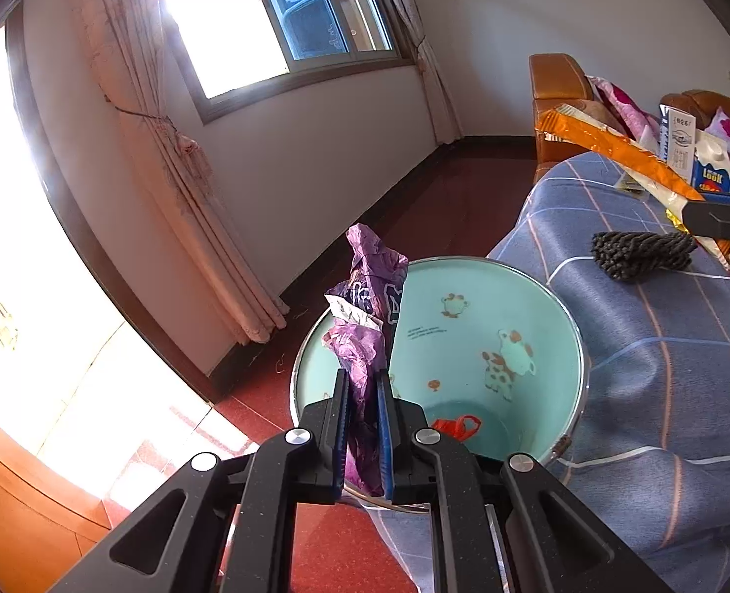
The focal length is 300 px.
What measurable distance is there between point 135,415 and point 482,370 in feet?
5.167

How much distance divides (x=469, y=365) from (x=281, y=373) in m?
0.845

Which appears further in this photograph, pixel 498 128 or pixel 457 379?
pixel 498 128

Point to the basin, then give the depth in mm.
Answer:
(460, 335), 328 mm

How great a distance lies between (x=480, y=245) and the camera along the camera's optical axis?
52.05 inches

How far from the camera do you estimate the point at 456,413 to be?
1.248 ft

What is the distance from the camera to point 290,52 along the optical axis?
1078mm

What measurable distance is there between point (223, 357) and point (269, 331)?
0.211 meters

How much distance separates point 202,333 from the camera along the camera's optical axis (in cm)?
94.4

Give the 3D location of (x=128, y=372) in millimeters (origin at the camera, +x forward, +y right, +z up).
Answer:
(1406, -1446, -458)

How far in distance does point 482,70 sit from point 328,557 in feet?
9.876

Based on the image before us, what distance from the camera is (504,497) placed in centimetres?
5.9

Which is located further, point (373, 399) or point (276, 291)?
point (276, 291)

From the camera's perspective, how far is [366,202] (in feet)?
5.398

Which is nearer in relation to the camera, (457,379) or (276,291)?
(457,379)

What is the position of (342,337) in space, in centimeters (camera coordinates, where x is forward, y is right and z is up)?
(13.9, -1.0, -1.9)

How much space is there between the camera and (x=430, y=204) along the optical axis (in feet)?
5.805

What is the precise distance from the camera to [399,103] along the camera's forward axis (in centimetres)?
176.3
